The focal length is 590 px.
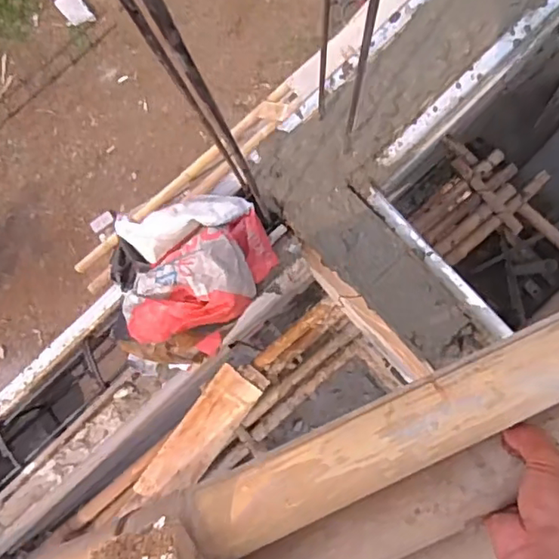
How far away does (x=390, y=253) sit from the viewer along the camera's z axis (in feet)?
3.072

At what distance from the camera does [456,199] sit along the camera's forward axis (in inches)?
97.72

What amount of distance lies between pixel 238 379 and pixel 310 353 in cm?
32.7

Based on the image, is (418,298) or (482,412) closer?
(482,412)

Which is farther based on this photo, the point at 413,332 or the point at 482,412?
the point at 413,332

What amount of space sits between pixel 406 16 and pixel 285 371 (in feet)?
5.764

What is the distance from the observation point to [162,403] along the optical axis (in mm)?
2602

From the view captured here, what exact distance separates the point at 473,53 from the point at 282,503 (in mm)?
825

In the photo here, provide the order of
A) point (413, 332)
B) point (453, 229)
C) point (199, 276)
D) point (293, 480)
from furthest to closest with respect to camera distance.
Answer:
point (453, 229) > point (413, 332) > point (199, 276) > point (293, 480)

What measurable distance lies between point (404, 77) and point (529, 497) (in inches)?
28.41

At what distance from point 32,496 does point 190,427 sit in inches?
58.62

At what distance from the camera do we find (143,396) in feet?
3.188

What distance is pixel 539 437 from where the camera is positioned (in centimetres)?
40.9

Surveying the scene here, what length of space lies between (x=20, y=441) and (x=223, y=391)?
1356 millimetres

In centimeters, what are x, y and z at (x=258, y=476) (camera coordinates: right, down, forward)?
(-1.4, 13.1, 39.3)

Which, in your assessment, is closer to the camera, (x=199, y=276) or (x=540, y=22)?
(x=199, y=276)

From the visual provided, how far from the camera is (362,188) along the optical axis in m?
0.957

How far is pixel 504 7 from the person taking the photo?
36.89 inches

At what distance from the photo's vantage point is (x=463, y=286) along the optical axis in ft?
3.092

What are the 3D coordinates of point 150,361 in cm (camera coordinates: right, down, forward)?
(-18.9, 12.0, 86.5)

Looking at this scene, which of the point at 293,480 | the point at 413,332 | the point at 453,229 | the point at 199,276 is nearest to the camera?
the point at 293,480

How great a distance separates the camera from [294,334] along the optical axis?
98.56 inches

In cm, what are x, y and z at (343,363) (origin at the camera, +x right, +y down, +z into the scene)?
(26.6, 35.1, 244.8)
